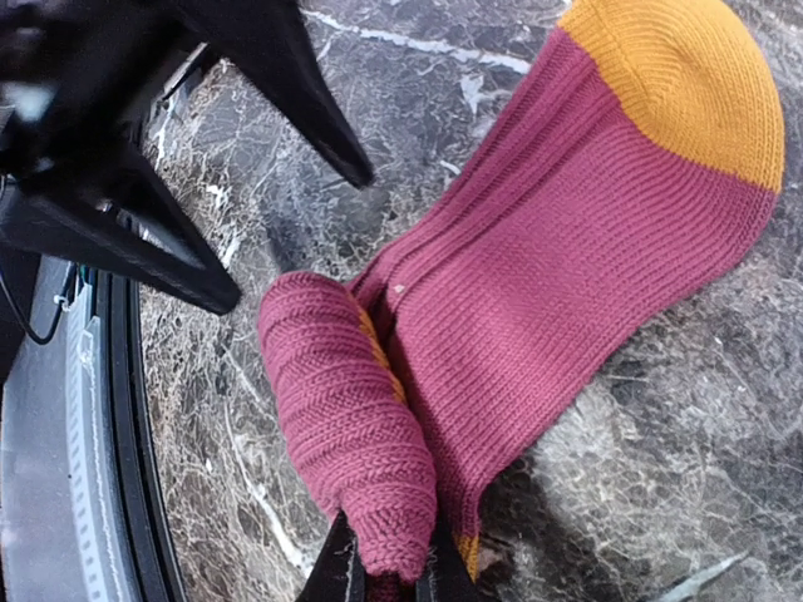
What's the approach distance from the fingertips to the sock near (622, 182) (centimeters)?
3.1 cm
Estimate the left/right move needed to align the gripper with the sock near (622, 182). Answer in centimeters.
Right: 5.5 cm
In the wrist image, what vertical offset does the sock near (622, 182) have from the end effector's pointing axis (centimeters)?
Up: 7.4 cm
